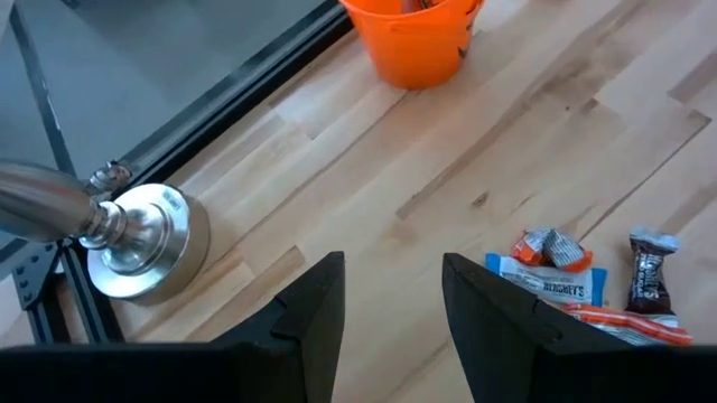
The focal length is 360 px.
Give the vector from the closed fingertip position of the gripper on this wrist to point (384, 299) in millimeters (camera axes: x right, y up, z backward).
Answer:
(11, -67, -221)

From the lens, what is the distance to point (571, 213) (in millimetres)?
319

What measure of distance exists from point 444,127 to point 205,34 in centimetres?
195.2

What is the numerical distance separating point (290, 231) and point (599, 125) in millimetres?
319

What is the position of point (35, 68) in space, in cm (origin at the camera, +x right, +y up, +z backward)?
(-197.5, 82.4, -217.4)

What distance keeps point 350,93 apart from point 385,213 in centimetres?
15.8

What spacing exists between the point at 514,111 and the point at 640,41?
0.472ft

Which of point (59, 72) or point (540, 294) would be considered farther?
point (59, 72)

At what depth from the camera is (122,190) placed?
431 millimetres

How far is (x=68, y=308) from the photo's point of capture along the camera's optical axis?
0.400 meters

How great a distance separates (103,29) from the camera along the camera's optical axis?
215.0cm

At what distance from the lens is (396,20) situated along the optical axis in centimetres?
29.7

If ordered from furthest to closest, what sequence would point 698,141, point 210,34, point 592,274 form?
1. point 210,34
2. point 698,141
3. point 592,274

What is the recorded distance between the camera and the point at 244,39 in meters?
1.810

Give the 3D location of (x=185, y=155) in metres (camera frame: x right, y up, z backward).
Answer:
(-0.215, 0.061, -0.440)

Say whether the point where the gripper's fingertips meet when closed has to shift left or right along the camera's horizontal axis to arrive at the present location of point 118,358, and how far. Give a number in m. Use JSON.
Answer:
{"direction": "left", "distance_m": 0.034}

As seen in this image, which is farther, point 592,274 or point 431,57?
point 431,57

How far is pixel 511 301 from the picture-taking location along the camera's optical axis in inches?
2.91

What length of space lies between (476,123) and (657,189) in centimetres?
16.6

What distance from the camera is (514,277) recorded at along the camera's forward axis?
0.973 feet

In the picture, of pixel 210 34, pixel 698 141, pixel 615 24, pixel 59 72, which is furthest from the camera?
pixel 59 72

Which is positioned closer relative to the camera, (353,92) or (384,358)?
(384,358)

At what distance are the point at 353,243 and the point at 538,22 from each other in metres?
0.319

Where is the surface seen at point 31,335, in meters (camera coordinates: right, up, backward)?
(-0.365, -0.144, -0.397)

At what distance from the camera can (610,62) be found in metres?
0.363

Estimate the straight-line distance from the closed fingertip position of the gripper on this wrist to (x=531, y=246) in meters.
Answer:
0.221

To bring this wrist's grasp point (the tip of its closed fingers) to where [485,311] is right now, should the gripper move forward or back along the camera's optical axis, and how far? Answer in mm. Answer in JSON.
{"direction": "back", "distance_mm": 33}
